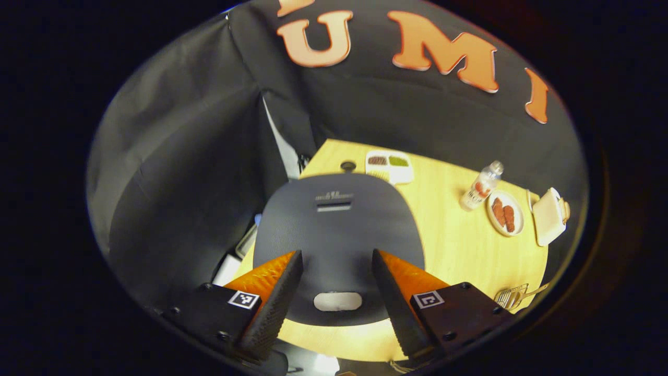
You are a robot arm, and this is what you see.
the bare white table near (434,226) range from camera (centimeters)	Not in this picture
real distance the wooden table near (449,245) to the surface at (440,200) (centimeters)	17
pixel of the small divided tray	(389,166)
